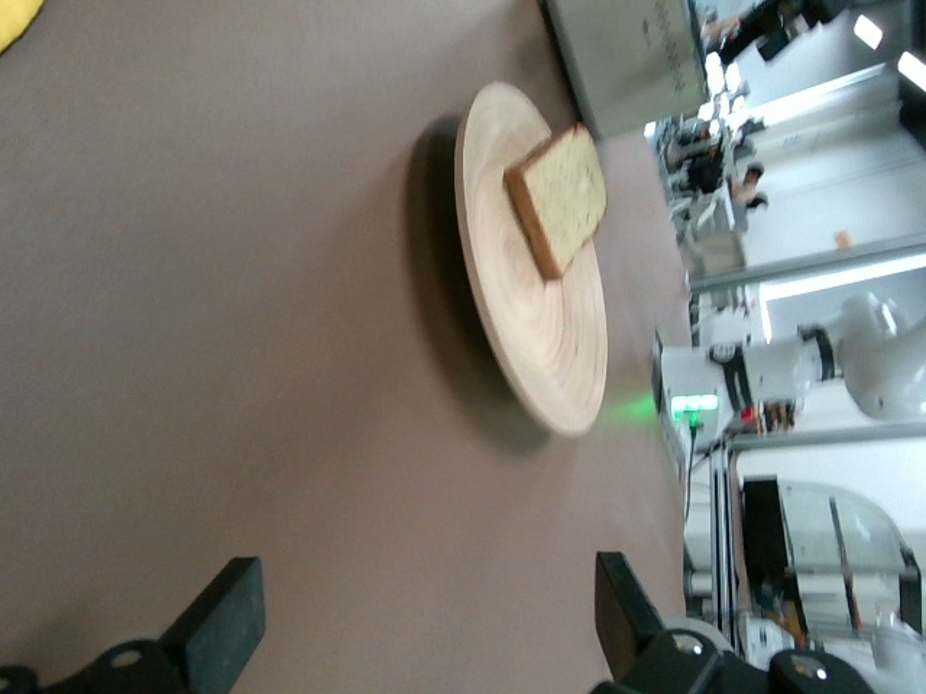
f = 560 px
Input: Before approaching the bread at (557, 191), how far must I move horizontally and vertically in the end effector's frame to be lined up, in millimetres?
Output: Right: 92 mm, up: 179 mm.
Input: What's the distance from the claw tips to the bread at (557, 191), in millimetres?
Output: 419 mm.
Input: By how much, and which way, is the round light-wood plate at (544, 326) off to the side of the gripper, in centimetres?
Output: Right: 8.0 cm.
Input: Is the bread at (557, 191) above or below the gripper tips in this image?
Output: Above.
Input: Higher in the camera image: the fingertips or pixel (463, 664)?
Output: The fingertips.
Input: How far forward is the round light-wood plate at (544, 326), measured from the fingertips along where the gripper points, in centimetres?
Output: 35.5 cm.
